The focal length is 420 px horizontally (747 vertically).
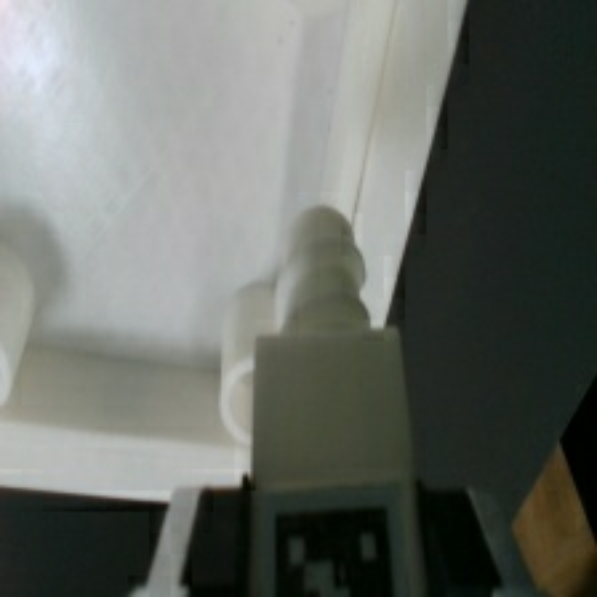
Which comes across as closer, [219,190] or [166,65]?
[166,65]

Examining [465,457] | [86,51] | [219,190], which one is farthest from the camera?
[465,457]

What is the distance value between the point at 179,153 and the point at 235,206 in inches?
1.00

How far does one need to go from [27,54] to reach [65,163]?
1.00 inches

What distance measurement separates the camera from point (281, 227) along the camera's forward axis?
18.3 cm

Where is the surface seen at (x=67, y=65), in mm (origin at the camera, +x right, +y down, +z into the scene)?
(-83, -45, 149)

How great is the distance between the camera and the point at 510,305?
216 millimetres

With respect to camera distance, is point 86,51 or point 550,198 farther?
point 550,198

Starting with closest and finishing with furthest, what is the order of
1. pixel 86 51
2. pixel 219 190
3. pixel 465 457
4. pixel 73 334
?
1. pixel 86 51
2. pixel 219 190
3. pixel 73 334
4. pixel 465 457

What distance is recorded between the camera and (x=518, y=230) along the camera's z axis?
198mm

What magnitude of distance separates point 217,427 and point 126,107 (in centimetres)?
8.9

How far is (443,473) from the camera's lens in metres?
0.269

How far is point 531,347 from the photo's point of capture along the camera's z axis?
0.231 meters

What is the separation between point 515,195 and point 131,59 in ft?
0.534

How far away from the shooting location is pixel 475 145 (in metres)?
0.178

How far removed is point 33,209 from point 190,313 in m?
0.067

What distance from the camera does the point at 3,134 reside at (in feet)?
0.513

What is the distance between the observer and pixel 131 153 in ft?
0.537

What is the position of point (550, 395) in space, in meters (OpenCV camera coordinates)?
(0.145, 0.034, 0.248)

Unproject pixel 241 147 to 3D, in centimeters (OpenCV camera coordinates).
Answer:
(-2.4, -3.3, 16.7)

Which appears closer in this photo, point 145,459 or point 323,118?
point 323,118

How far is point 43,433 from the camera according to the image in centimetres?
18.3

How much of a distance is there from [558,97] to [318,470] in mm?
153
